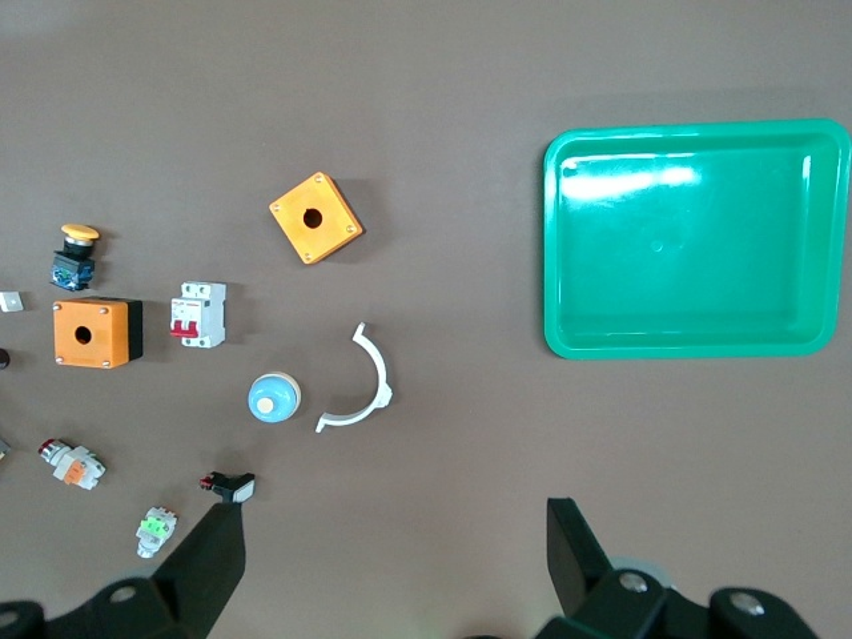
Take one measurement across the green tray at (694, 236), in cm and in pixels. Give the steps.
Actual size ≈ 26.1 cm
Edges: (694, 126), (699, 356)
Apparent size = √((699 - 694)² + (356 - 126)²) = 230 px
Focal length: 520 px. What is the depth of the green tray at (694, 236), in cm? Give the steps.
Depth = focal length × actual size / apparent size = 520 × 26.1 / 230 = 59.0 cm
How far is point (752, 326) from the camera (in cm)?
61.8
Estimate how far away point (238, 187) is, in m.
0.635
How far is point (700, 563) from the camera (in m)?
0.671
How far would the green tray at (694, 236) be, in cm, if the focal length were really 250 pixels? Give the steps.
Depth = focal length × actual size / apparent size = 250 × 26.1 / 230 = 28.4 cm
